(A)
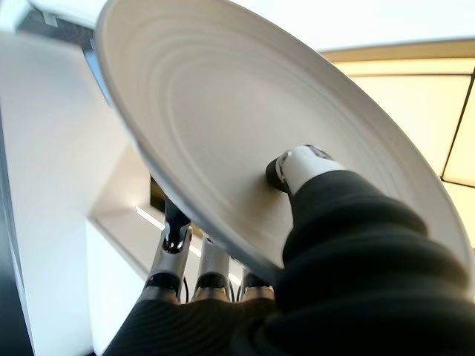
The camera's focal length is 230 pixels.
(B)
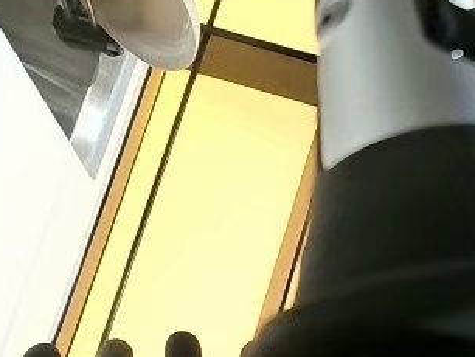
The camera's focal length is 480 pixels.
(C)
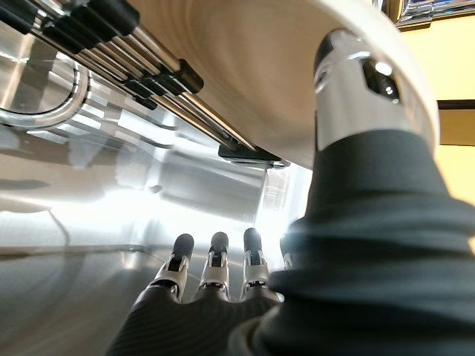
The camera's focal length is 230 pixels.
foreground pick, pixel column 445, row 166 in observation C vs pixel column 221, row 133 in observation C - pixel column 221, row 133 in observation C
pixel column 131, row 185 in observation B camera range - 69.5 cm
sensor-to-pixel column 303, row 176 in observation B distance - 74.3 cm
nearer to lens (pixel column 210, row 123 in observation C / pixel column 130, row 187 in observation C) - pixel column 210, row 123 in observation C
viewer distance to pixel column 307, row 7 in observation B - 78.6 cm
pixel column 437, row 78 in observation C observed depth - 32.0 cm
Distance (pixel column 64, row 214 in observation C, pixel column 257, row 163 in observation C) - 25.7 cm
